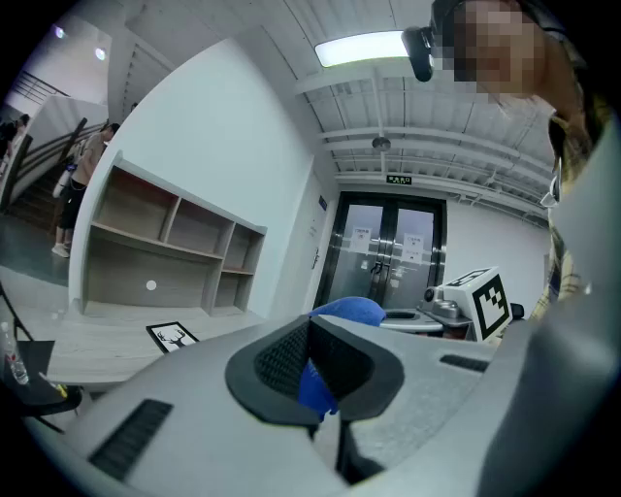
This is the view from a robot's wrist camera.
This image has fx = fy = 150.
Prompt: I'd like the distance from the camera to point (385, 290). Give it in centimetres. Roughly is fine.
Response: Around 221 cm

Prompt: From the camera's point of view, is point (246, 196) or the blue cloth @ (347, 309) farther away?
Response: Point (246, 196)

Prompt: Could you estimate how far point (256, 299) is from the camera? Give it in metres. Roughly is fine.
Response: Around 1.19 m

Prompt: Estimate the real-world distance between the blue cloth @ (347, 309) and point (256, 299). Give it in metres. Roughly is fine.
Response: Around 1.23 m

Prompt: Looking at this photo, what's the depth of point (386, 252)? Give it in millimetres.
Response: Around 2337 mm

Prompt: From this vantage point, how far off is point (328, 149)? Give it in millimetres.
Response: Around 1881 mm

